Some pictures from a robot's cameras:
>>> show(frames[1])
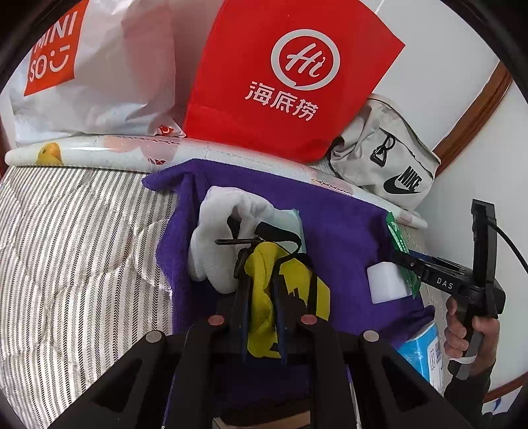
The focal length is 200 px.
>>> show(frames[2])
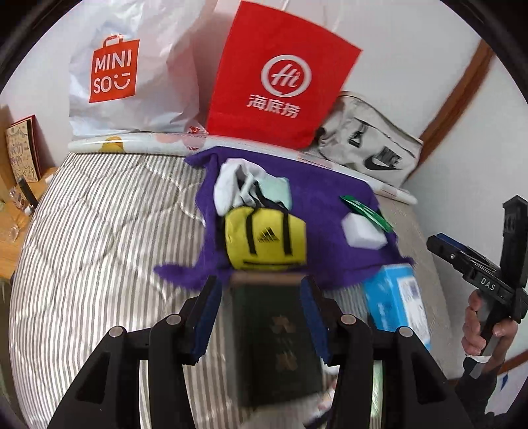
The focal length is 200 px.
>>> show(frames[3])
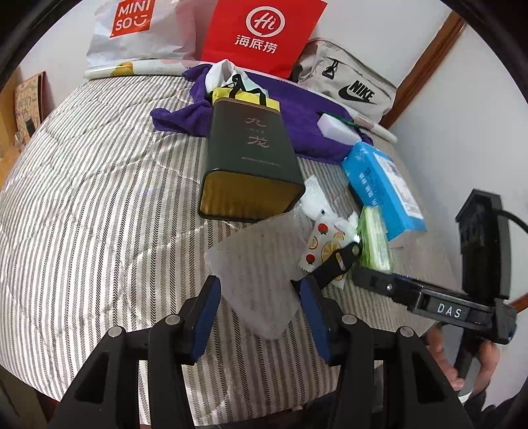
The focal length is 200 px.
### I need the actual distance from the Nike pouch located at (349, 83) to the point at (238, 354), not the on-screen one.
Looks like 60.3 cm.

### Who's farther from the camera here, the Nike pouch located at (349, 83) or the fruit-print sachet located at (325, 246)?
That would be the Nike pouch.

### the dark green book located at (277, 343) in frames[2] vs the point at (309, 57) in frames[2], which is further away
The point at (309, 57) in frames[2] sits farther back.

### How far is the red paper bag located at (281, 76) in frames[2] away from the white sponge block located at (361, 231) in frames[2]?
Approximately 29.3 cm.

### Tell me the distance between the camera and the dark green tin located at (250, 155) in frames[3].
Somewhere near 14.4 cm.

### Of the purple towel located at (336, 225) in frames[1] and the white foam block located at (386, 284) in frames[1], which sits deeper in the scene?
That's the purple towel.

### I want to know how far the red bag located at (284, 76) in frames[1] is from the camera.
Approximately 18.8 cm.

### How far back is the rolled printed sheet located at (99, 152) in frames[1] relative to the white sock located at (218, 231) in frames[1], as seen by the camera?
I'd say 2.1 cm.

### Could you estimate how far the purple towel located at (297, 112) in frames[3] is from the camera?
It's 35.2 cm away.

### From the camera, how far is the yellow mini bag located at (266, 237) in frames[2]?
I'd say 24.5 cm.

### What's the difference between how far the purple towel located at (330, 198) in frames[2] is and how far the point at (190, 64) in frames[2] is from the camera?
13.7 cm more distance.

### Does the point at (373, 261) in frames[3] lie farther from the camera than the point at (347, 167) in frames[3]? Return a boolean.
False

